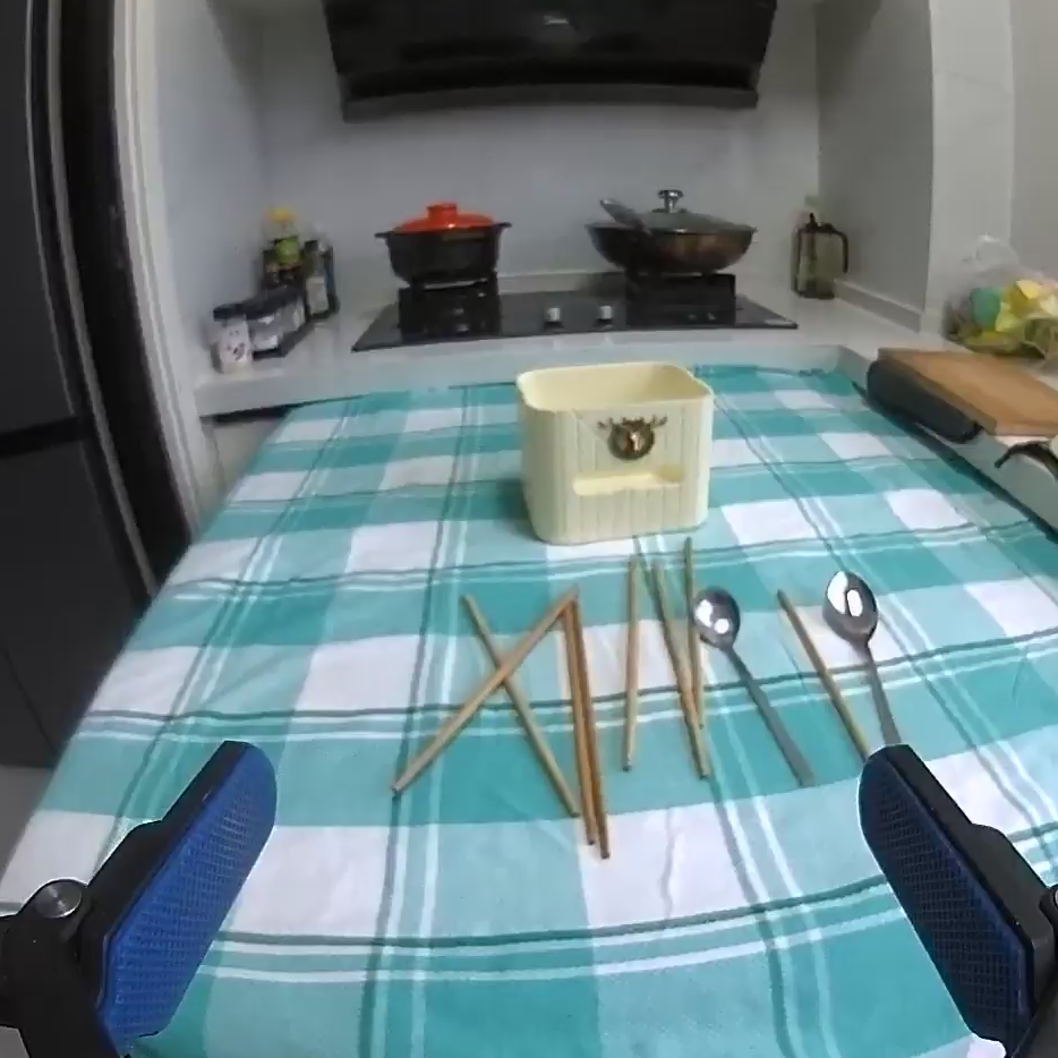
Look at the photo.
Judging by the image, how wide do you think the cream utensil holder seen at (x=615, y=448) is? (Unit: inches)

6.4 in

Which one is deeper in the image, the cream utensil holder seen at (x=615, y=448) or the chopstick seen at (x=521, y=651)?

the cream utensil holder

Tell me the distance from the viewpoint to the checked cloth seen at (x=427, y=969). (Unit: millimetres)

270 mm

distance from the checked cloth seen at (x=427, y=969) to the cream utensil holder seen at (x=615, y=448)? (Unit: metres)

0.419 m

